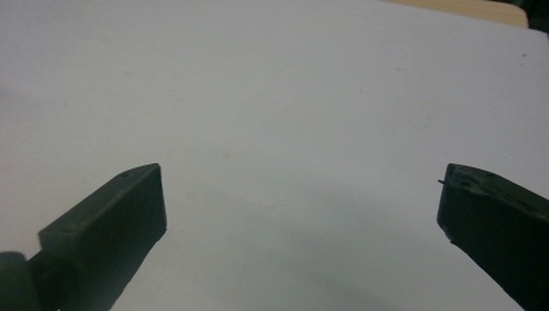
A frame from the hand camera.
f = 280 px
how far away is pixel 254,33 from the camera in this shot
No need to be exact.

33 cm

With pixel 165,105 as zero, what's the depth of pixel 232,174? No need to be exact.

-5 cm

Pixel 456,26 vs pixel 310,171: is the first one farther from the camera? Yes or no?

yes

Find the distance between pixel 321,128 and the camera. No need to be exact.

24 cm

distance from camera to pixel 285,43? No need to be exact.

31 cm

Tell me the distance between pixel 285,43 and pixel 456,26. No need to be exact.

20 cm

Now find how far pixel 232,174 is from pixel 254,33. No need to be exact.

19 cm

